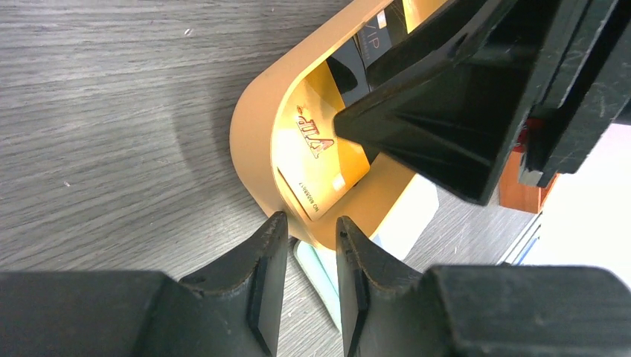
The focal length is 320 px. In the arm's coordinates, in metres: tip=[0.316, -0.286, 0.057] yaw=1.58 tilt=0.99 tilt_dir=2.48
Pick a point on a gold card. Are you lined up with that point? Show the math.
Gold card: at (323, 165)
Where the gripper would land, going straight down: (260, 204)
Gap right in the image ≈ 0.034 m
Gap up in the image ≈ 0.021 m
Image right, in the arm's axes = (cos(yaw), sin(yaw)) = (cos(1.58), sin(1.58)) = (-0.009, 1.000)
Image up, in the arm's axes = (-sin(yaw), cos(yaw)) = (-1.000, -0.009)
Move = gap right × image right + gap up × image up = 0.034 × (-0.009, 1.000) + 0.021 × (-1.000, -0.009) = (-0.021, 0.034) m
Target = tip + move = (0.316, -0.286) + (-0.021, 0.034) = (0.295, -0.252) m
Distance to move = √((-0.021)² + 0.034²) = 0.040 m
Lined up (within 0.02 m)? 0.040 ≥ 0.02, so no
